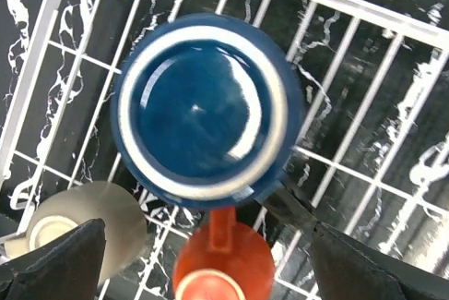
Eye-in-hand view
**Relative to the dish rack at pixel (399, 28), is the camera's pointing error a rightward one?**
no

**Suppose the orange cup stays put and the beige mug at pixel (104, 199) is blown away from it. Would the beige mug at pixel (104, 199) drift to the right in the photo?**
no

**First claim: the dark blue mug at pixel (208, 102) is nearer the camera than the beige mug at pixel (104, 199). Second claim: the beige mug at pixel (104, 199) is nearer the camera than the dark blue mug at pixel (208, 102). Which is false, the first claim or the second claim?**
the second claim

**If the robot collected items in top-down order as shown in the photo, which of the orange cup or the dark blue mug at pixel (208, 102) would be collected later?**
the orange cup

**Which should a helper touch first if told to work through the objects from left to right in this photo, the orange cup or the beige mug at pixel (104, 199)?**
the beige mug

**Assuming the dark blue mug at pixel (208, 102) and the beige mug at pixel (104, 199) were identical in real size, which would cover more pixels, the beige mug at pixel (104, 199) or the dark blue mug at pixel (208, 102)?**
the dark blue mug

